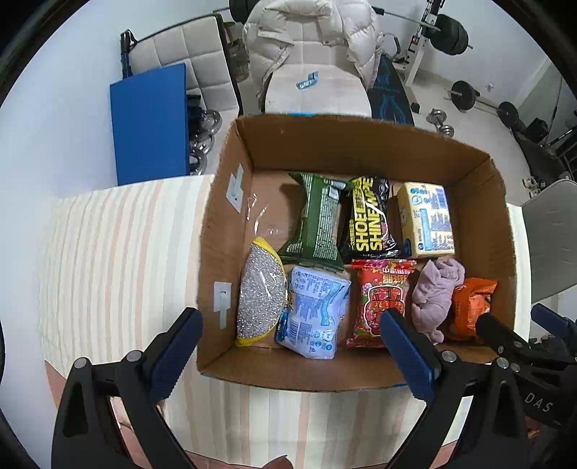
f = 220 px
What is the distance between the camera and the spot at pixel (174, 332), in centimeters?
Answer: 8.6cm
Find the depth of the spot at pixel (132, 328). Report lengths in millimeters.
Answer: 261mm
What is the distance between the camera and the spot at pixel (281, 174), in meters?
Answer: 0.293m
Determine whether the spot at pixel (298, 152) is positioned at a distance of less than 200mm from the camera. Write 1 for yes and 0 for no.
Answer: 0
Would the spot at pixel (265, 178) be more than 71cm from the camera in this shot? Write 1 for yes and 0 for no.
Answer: 0
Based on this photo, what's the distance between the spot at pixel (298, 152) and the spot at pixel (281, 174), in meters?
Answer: 0.047m
